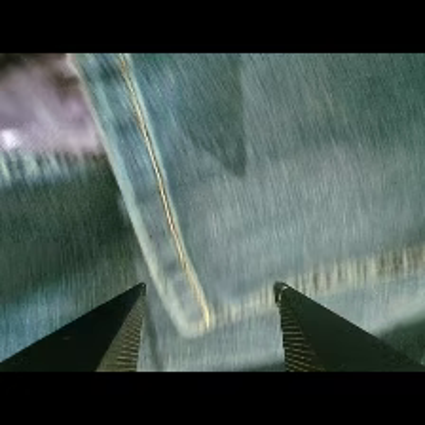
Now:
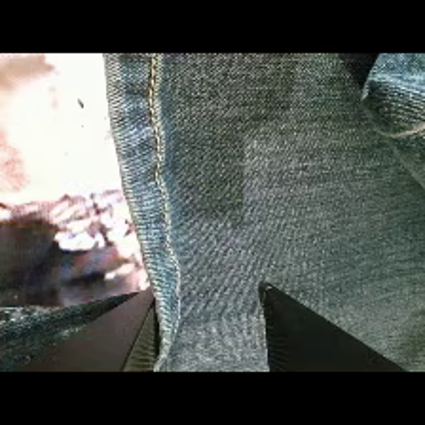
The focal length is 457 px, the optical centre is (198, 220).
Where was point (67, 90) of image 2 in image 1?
out of view
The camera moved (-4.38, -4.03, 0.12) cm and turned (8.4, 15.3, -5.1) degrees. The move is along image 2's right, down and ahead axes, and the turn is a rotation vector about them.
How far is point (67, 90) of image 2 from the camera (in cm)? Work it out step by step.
Same point in image 1: out of view, so can't triangulate
Estimated depth ~ 13.1 cm
